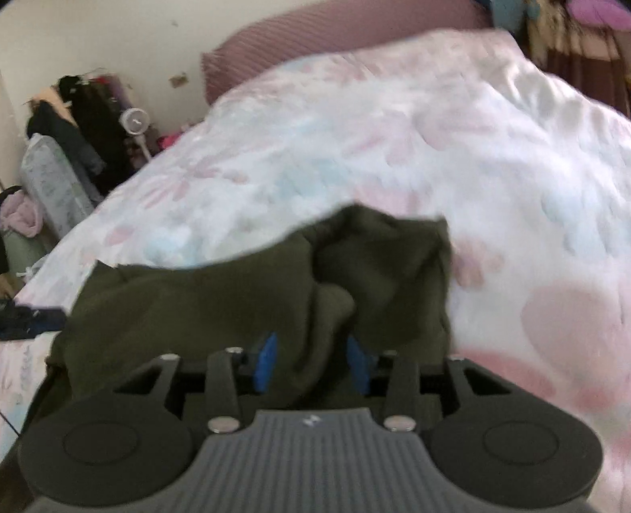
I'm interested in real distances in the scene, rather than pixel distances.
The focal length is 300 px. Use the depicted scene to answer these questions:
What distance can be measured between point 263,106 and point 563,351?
1398 mm

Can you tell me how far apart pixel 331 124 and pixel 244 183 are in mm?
301

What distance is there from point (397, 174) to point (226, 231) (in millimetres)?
281

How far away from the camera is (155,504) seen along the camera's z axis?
32 mm

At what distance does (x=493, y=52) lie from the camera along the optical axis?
828mm

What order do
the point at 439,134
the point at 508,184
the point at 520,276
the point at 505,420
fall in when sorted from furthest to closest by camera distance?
the point at 439,134 → the point at 508,184 → the point at 520,276 → the point at 505,420

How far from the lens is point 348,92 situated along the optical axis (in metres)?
1.007

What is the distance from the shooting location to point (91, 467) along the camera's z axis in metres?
0.034

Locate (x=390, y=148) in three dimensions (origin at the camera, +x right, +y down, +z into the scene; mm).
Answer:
(136, -198, 512)

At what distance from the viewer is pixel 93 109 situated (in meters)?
1.679

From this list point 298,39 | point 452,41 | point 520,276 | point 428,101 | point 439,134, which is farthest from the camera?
point 298,39

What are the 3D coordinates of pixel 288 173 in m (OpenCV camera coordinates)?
(-0.051, -0.159, 0.557)

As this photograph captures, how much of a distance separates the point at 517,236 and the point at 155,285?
1.229 ft

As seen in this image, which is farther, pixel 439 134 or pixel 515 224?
pixel 439 134

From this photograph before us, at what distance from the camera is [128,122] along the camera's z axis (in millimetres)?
1889

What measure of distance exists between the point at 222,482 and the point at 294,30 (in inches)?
77.87

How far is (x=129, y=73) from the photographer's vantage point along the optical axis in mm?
1975

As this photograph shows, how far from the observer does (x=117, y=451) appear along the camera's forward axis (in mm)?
40

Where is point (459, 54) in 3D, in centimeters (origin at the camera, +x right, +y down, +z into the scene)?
(57.9, -81.9, 90.6)

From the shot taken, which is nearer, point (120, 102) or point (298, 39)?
point (298, 39)

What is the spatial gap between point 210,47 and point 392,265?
2411 millimetres

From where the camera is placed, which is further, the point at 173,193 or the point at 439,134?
the point at 173,193

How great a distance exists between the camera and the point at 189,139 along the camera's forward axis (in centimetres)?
132.0
